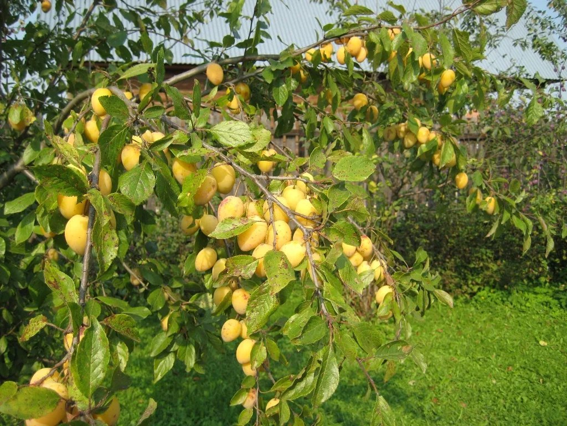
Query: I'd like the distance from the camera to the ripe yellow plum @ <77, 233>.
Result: Depth: 65.2 cm.
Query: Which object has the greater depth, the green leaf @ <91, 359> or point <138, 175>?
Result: Point <138, 175>, by depth.
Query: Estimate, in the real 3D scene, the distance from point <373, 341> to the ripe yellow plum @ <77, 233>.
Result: Roughly 30.4 cm in a straight line.
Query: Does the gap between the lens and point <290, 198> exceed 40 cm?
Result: yes
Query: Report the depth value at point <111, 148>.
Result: Depth: 63.2 cm.
